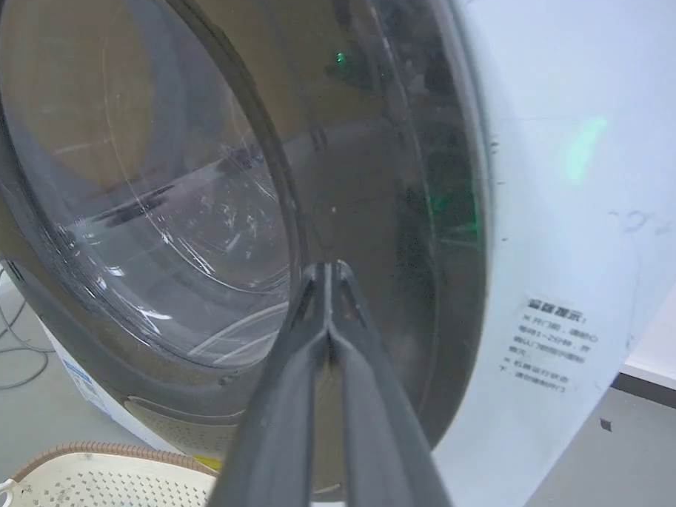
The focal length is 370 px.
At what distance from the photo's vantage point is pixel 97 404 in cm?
58.0

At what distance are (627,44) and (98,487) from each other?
64.4 centimetres

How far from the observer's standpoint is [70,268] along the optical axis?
1.154ft

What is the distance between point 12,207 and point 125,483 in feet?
1.200

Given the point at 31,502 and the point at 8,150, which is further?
the point at 31,502

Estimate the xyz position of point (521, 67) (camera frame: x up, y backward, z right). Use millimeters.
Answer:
(66, -130, 65)

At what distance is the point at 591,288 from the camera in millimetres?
150

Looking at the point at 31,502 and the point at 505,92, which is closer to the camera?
the point at 505,92

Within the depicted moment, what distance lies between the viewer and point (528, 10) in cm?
12.2

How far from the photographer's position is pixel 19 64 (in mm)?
258

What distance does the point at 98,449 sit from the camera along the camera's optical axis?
1.381ft

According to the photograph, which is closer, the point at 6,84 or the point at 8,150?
the point at 6,84

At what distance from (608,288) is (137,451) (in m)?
0.508

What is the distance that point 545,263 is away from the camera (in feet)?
0.503

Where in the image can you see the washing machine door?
[144,210]

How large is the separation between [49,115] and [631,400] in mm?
995

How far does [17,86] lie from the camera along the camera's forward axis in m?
0.271

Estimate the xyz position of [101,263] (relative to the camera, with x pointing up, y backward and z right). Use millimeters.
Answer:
(-11, -359, -243)
